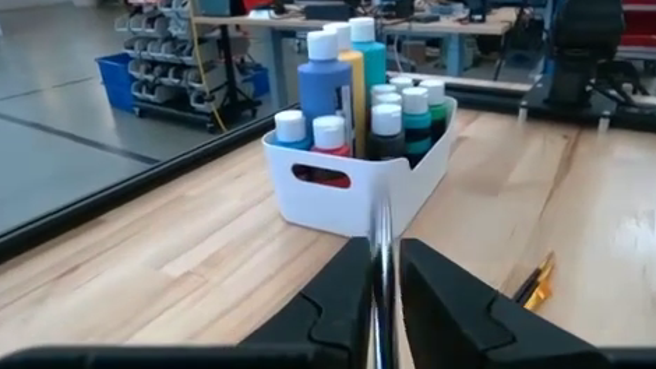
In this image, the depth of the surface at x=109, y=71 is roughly 360.6 centimeters.
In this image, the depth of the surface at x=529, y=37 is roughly 197.8 centimeters.
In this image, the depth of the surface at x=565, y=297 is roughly 32.1 centimeters.
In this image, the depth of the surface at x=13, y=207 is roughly 233.2 centimeters.
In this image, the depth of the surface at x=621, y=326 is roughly 29.1 centimeters.
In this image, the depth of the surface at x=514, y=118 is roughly 66.6 centimeters.
